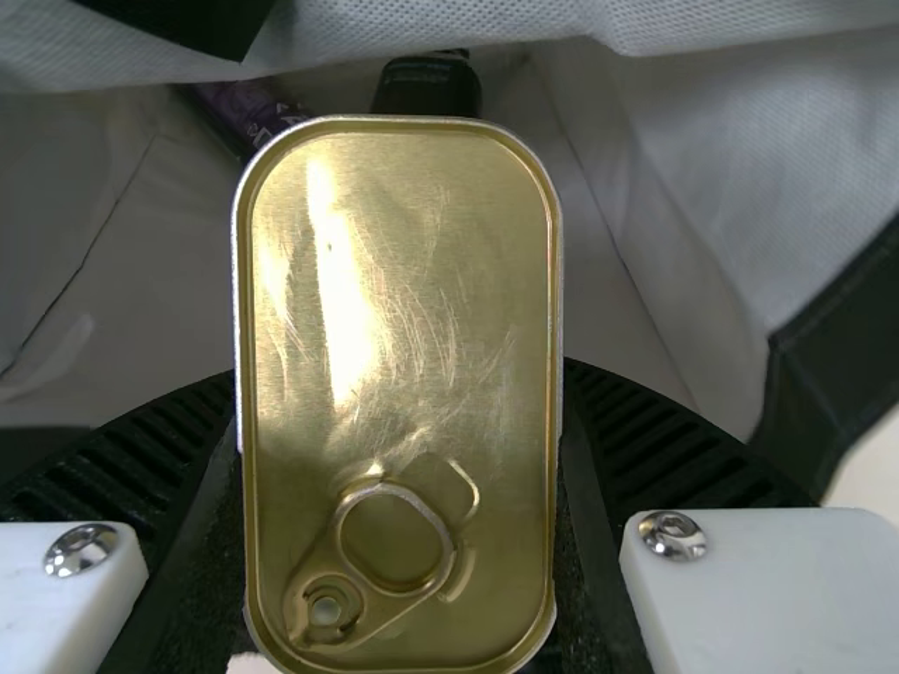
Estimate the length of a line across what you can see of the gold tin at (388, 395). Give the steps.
Physical size ≈ 5.0 cm
Edges: (239, 395), (556, 395)
Apparent size = 556 − 239 = 317 px
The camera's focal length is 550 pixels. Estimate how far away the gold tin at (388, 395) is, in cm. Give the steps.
Depth = focal length × physical size / apparent size = 550 × 5.0 / 317 = 8.7 cm
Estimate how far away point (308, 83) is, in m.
0.352
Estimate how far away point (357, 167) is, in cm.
8.7
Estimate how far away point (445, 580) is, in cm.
8.9
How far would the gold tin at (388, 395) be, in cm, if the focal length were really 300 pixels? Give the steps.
Depth = focal length × physical size / apparent size = 300 × 5.0 / 317 = 4.7 cm
